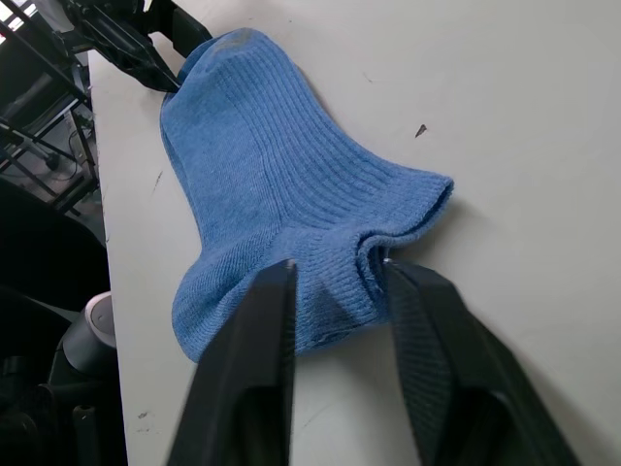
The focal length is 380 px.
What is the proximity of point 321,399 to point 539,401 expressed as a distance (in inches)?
2.63

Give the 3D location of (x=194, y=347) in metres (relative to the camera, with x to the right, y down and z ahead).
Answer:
(-0.038, 0.037, 0.125)

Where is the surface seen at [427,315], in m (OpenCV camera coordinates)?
(0.022, 0.015, 0.071)

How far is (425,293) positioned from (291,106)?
0.417 ft

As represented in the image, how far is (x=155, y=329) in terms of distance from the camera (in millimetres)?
163

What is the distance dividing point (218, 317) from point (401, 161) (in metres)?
0.09

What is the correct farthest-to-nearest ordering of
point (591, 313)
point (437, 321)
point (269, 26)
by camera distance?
point (269, 26) > point (591, 313) > point (437, 321)

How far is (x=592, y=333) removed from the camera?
92mm

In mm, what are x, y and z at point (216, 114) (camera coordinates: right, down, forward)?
(-51, -65, 206)

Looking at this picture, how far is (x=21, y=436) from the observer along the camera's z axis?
230 mm

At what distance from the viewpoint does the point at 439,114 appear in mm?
147

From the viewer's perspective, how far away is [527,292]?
103 millimetres

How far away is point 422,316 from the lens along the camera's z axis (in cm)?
7.3

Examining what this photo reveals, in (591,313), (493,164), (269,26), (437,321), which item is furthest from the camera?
(269,26)

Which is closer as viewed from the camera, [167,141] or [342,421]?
[342,421]

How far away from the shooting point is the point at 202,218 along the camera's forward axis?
0.562 ft

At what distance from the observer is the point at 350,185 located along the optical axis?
0.14 metres

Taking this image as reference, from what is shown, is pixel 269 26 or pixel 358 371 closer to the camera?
pixel 358 371

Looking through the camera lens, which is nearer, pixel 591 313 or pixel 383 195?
pixel 591 313

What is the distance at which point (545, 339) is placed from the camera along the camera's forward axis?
3.78 inches

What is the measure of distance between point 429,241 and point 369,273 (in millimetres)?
31

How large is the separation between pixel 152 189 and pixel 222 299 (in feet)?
0.37
